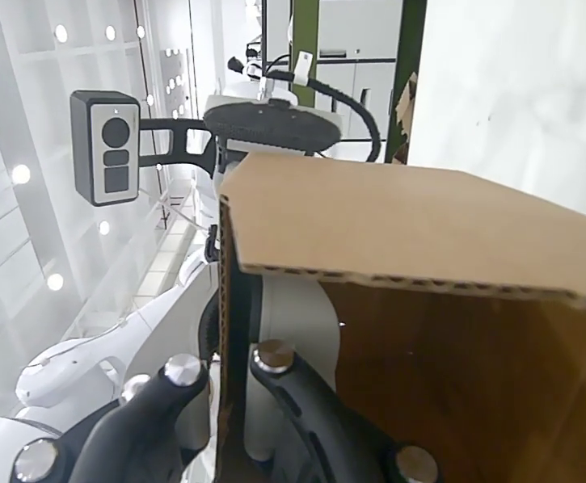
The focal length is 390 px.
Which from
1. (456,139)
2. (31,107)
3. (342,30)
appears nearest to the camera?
(456,139)

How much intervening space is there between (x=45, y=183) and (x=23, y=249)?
0.777 m

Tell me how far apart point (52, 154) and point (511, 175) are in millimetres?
4907

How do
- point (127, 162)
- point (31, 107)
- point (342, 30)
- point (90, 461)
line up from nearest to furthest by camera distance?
point (90, 461) < point (127, 162) < point (342, 30) < point (31, 107)

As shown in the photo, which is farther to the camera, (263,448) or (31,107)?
(31,107)

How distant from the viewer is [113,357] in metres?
0.508

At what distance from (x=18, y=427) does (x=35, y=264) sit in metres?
4.447

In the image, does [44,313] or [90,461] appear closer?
[90,461]

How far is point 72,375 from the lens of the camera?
479 millimetres

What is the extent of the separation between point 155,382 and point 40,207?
493.7 cm

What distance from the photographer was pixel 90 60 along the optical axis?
4.892 m

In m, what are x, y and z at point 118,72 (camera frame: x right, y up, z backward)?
(-2.578, 2.532, -5.477)

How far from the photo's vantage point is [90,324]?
4771 millimetres

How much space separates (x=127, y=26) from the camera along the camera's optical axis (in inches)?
222.05

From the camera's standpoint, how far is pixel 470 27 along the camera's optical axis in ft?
1.354

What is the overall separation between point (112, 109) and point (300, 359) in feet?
0.652

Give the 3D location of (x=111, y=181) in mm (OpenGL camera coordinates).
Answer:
(-115, 39, -234)

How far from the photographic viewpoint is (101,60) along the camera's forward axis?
16.715ft

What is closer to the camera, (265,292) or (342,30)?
(265,292)

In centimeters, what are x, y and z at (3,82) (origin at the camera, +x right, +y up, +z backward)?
(-299.7, 167.6, -365.0)

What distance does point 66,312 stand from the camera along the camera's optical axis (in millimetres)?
4428

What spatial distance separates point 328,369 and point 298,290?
22mm

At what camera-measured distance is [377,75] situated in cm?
121.0
